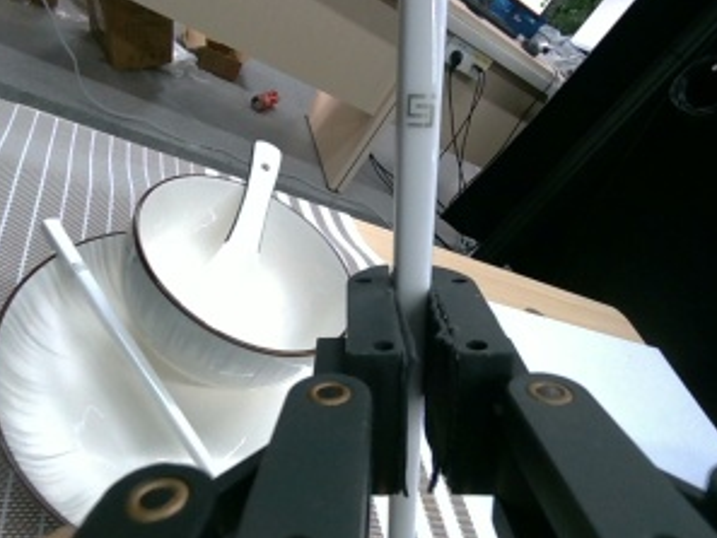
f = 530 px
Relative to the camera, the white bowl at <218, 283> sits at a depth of 0.272m.
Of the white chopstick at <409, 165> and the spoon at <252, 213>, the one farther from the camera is the spoon.
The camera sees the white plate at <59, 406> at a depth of 0.218m.
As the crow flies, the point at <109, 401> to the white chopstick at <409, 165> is 0.203m.
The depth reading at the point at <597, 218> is 1.560m.
